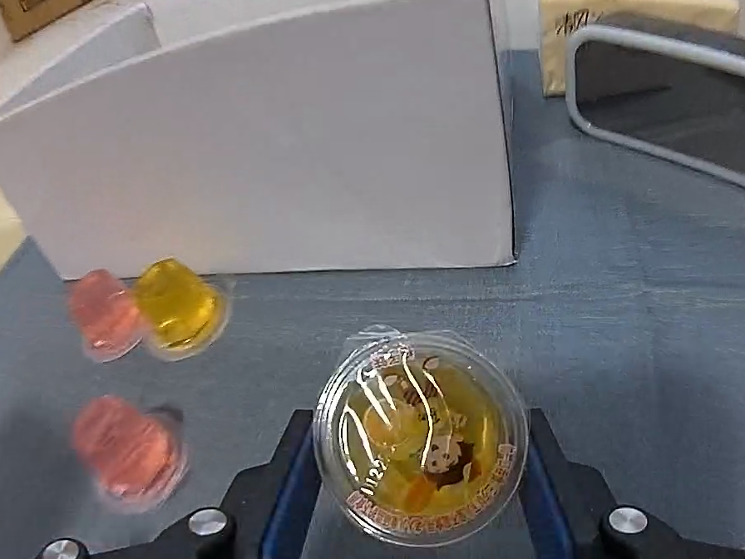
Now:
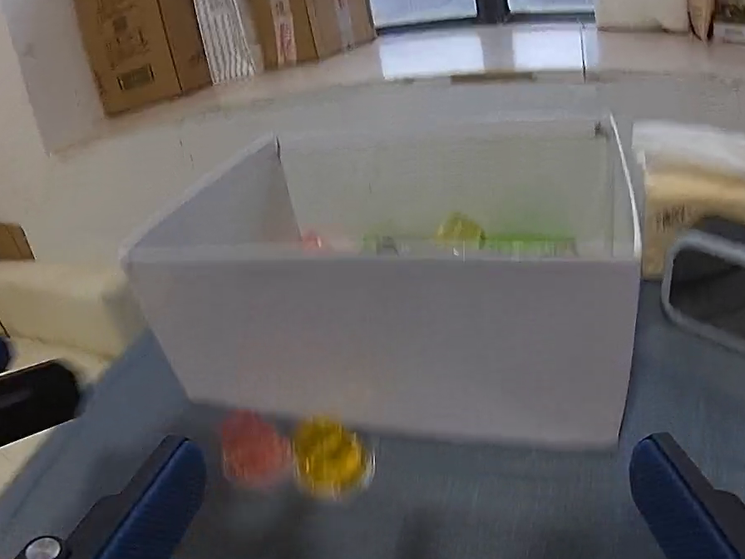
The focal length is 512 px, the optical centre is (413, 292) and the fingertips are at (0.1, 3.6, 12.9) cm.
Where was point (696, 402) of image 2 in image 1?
[616, 211]
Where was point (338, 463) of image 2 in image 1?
[186, 312]
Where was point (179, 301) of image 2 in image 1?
[24, 158]
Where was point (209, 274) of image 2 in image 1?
[42, 120]
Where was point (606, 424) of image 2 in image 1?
[493, 227]
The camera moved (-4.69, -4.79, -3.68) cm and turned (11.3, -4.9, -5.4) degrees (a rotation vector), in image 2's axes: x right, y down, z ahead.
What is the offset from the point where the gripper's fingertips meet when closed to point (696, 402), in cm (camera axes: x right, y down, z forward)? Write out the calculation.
Same point in image 1: (616, 211)
Lens distortion: too large to triangulate
Estimated depth ≈ 26.1 cm
Right of the camera ≈ 16.5 cm
Down from the camera ≈ 6.4 cm
From the fingertips = (right, down, depth) - fingertips = (16.5, 6.4, 26.1) - (0.1, 3.6, 12.9) = (16.4, 2.8, 13.2) cm
Would the fingertips close on that exact spot? no
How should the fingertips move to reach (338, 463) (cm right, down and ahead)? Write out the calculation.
Same point in image 1: (186, 312)
Lens distortion: too large to triangulate
Estimated depth ≈ 25.6 cm
Right of the camera ≈ -3.9 cm
Down from the camera ≈ 9.0 cm
From the fingertips = (right, down, depth) - fingertips = (-3.9, 9.0, 25.6) - (0.1, 3.6, 12.9) = (-4.0, 5.4, 12.7) cm
Would the fingertips close on that exact spot? no
